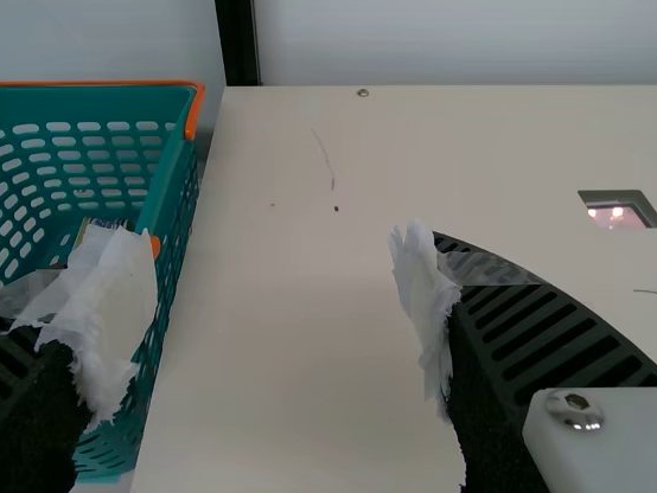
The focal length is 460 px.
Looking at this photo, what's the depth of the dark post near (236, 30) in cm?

Estimated at 53.4 cm.

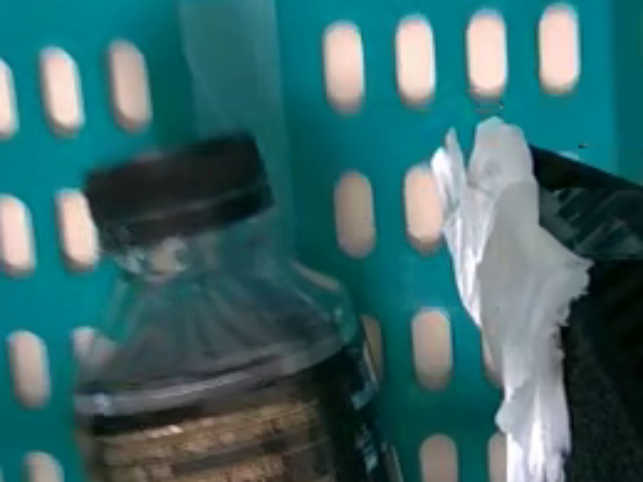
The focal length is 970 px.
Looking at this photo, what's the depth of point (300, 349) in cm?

Estimated at 19.5 cm.

